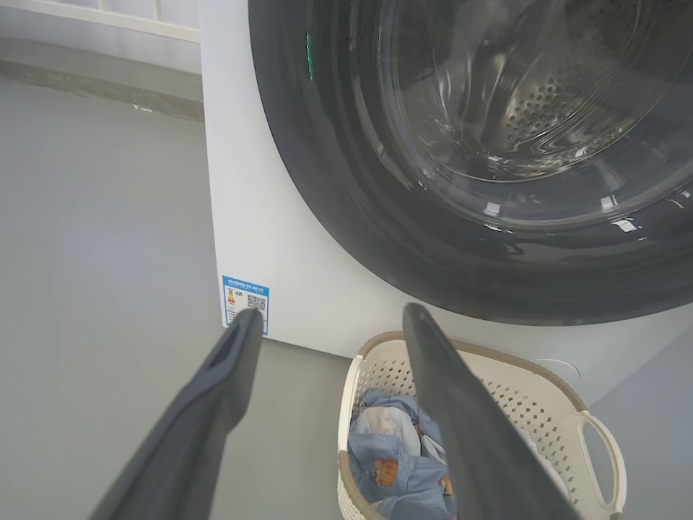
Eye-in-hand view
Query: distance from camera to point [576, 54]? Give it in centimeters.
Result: About 28.8 cm.
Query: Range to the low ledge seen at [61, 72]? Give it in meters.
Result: It's about 0.982 m away.
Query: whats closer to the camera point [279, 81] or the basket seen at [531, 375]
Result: Point [279, 81], it seems.
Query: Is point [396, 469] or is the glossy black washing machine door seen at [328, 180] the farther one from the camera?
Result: That's point [396, 469].
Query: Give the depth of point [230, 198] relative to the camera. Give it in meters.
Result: Around 0.384 m.
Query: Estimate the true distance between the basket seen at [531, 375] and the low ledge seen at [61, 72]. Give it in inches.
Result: Around 54.2 in, point to point.
